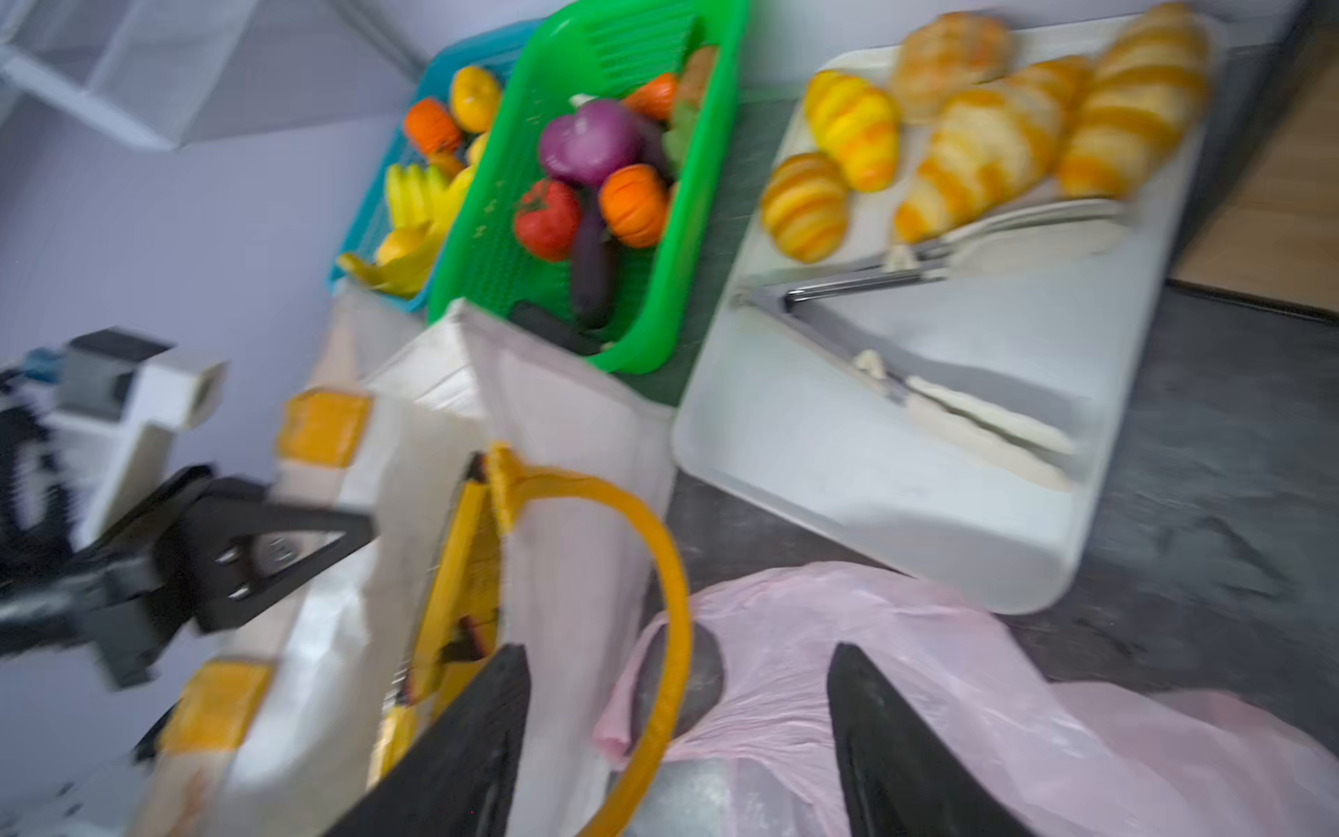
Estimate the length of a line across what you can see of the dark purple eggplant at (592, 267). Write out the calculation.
Actual size ≈ 13.3 cm
Edges: (590, 329), (596, 199)
Size in the image = √((596 - 590)² + (329 - 199)²) = 130 px
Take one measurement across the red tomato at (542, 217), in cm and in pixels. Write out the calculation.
Actual size ≈ 6.6 cm
Edges: (517, 209), (576, 229)
Size in the image = √((576 - 517)² + (229 - 209)²) = 62 px
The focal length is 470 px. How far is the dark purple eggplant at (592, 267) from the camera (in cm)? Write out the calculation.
Distance from the camera = focal length · actual size / size in the image = 470 · 13.3 / 130 = 48.1 cm
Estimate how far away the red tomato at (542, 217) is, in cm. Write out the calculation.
Distance from the camera = focal length · actual size / size in the image = 470 · 6.6 / 62 = 50.0 cm
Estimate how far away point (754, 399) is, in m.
0.38
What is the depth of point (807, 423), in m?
0.35
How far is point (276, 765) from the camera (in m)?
0.26
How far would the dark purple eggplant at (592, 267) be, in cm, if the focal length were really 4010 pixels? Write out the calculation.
Distance from the camera = focal length · actual size / size in the image = 4010 · 13.3 / 130 = 410.3 cm
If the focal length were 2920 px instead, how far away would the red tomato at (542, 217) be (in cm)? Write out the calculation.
Distance from the camera = focal length · actual size / size in the image = 2920 · 6.6 / 62 = 310.8 cm
